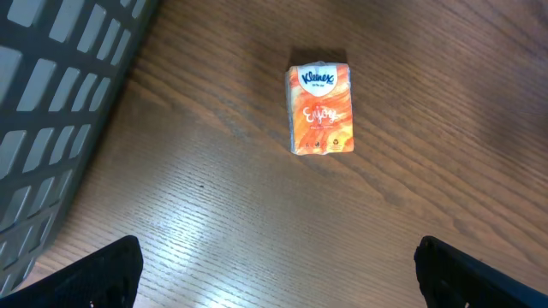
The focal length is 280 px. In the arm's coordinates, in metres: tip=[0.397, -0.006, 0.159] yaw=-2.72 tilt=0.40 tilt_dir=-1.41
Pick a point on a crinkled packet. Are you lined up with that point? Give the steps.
Crinkled packet: at (317, 80)
Where the gripper would land: (256, 178)
Error right in the picture ≈ 0.049 m
Error up in the picture ≈ 0.087 m
Picture right, in the arm's axes = (cos(yaw), sin(yaw)) = (cos(-2.72), sin(-2.72)) = (-0.912, -0.409)
Picture up, in the arm's axes = (-sin(yaw), cos(yaw)) = (0.409, -0.912)
Move = error right × picture right + error up × picture up = 0.049 × (-0.912, -0.409) + 0.087 × (0.409, -0.912) = (-0.009, -0.099) m
Goal = tip + move = (0.397, -0.006) + (-0.009, -0.099) = (0.388, -0.105) m
Length of the move = √((-0.009)² + (-0.099)²) = 0.099 m
Lined up (within 0.02 m)? 0.099 ≥ 0.02, so no
